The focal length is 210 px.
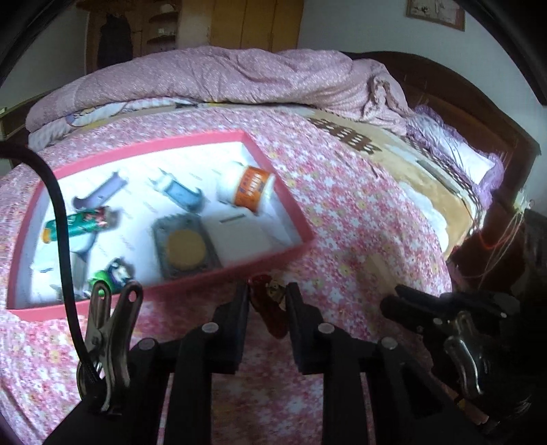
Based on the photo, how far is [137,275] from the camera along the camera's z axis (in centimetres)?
14.2

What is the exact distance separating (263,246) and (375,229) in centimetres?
14.3

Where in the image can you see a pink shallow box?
(274, 185)

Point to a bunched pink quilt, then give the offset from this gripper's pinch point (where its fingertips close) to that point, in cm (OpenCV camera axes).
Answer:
[239, 75], offset (-8.5, -57.9, 43.6)

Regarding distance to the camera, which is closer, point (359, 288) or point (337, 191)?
point (359, 288)

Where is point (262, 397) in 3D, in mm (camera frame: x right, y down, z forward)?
(-2, 111, 111)

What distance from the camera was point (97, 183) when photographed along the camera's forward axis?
0.185 m

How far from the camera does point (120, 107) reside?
0.484m

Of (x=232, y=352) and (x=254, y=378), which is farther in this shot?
(x=254, y=378)

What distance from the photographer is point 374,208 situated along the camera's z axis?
23.8cm

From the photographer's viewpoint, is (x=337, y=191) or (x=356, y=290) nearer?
(x=356, y=290)

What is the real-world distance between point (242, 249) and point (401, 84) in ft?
5.827

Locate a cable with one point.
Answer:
(58, 212)

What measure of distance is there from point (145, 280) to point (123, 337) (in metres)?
0.101

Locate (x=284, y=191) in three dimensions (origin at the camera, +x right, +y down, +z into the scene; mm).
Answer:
(19, -39, 189)

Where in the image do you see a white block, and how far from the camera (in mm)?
(239,240), 159 mm

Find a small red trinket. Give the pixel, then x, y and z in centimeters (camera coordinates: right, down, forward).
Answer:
(272, 308), at (0.4, 4.1, 11.2)

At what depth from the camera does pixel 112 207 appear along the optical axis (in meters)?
0.171

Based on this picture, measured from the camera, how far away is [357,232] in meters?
0.216

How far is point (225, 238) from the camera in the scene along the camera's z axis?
15.8 centimetres

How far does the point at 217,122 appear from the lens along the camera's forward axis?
0.398 m

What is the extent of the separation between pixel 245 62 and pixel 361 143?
0.491 meters

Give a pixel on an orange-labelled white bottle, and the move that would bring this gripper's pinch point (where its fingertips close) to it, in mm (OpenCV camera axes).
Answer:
(248, 187), offset (-13, -74, 40)
